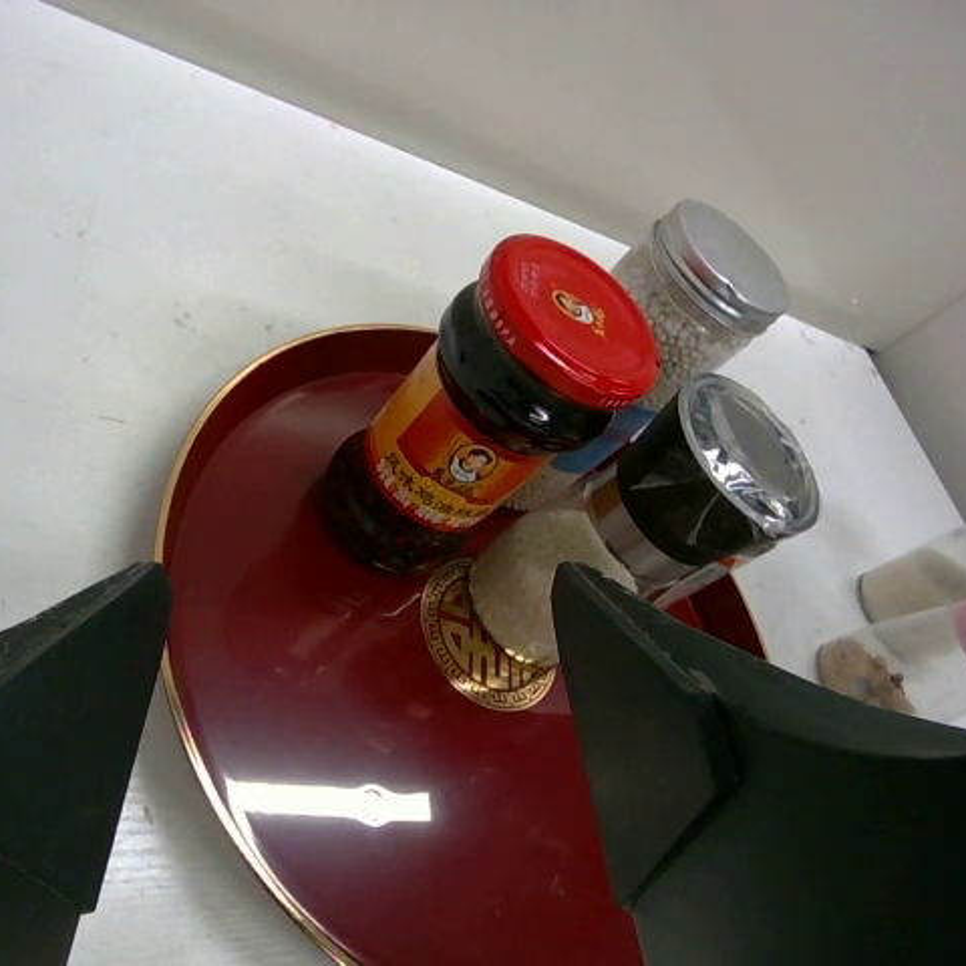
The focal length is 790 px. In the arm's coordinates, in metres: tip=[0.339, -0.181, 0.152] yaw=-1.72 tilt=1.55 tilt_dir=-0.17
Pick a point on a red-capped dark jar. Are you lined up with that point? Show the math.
Red-capped dark jar: at (542, 353)
Where the gripper would land if it went straight down: (178, 759)
Gap right in the picture ~ 0.058 m
Gap up in the picture ~ 0.093 m
Picture right, in the arm's axes = (cos(yaw), sin(yaw)) = (cos(-1.72), sin(-1.72)) = (-0.149, -0.989)
Picture up, in the arm's axes = (-sin(yaw), cos(yaw)) = (0.989, -0.149)
Move = gap right * picture right + gap up * picture up = 0.058 * (-0.149, -0.989) + 0.093 * (0.989, -0.149) = (0.083, -0.071) m
Target = tip + move = (0.339, -0.181) + (0.083, -0.071) = (0.422, -0.252) m
Distance to move = sqrt(0.083**2 + (-0.071)**2) = 0.109 m
Lined up (within 0.02 m)? 0.109 >= 0.02, so no
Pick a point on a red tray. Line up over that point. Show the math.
Red tray: at (389, 769)
Where the gripper would land if it went straight down: (178, 759)
Gap right in the picture ~ 0.081 m
Gap up in the picture ~ 0.016 m
Picture right, in the arm's axes = (cos(yaw), sin(yaw)) = (cos(-1.72), sin(-1.72)) = (-0.149, -0.989)
Picture up, in the arm's axes = (-sin(yaw), cos(yaw)) = (0.989, -0.149)
Move = gap right * picture right + gap up * picture up = 0.081 * (-0.149, -0.989) + 0.016 * (0.989, -0.149) = (0.004, -0.082) m
Target = tip + move = (0.339, -0.181) + (0.004, -0.082) = (0.343, -0.263) m
Distance to move = sqrt(0.004**2 + (-0.082)**2) = 0.082 m
Lined up before the move (within 0.02 m)? 0.082 >= 0.02, so no
